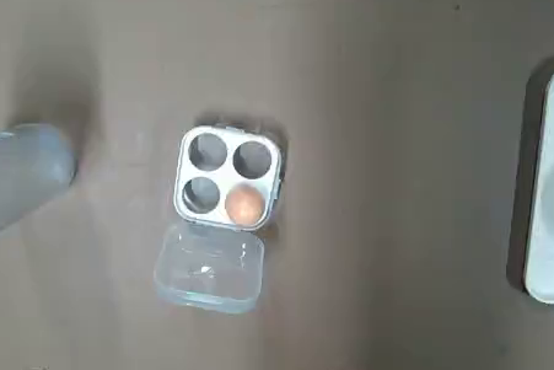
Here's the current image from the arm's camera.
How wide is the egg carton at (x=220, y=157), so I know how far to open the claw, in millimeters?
109 millimeters.
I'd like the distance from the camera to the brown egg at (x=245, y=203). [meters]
0.49 meters.
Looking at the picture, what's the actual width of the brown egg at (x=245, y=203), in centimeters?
4 centimeters.
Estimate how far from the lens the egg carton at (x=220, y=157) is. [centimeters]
51 centimeters.
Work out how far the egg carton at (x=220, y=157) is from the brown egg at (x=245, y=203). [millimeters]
62 millimeters.
